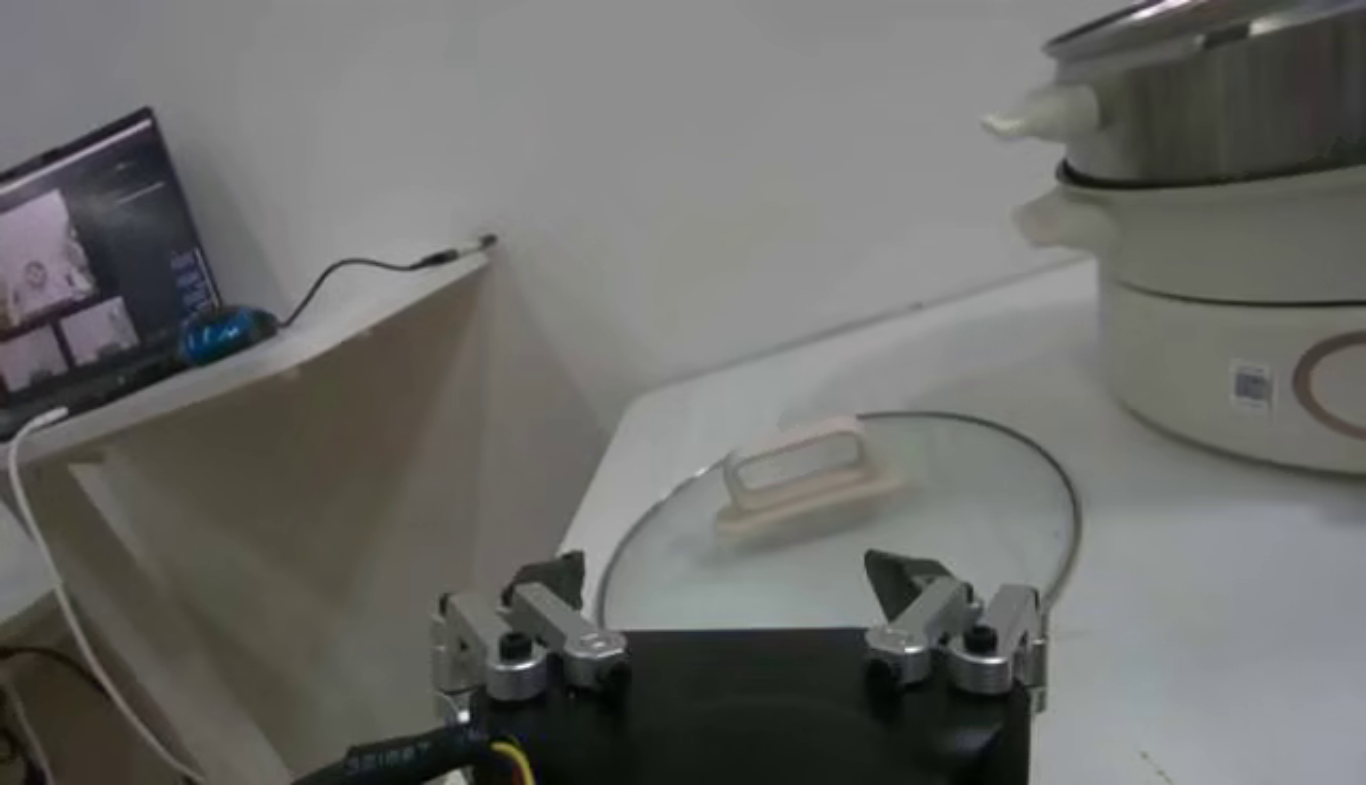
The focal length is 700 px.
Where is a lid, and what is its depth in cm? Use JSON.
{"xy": [965, 502], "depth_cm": 40.1}
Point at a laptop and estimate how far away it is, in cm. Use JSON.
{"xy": [107, 278], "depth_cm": 78.5}
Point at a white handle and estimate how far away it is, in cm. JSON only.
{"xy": [827, 431], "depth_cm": 41.5}
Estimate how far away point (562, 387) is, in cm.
81.8
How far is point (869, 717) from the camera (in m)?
0.139
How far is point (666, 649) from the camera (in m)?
0.167
